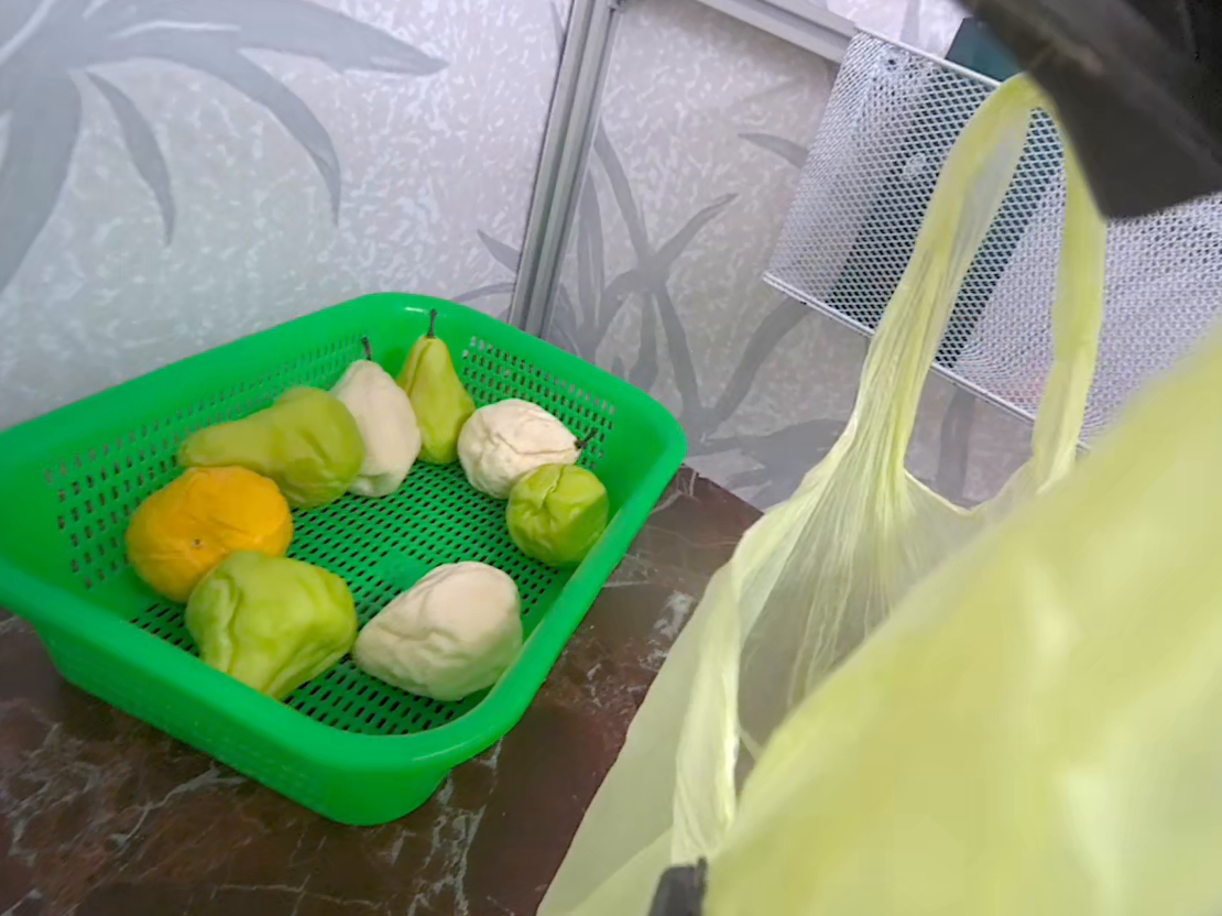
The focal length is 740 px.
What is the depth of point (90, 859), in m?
0.308
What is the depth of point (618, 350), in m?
0.813
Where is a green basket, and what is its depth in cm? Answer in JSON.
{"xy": [2, 527], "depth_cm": 32.1}
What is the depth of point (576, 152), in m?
0.737
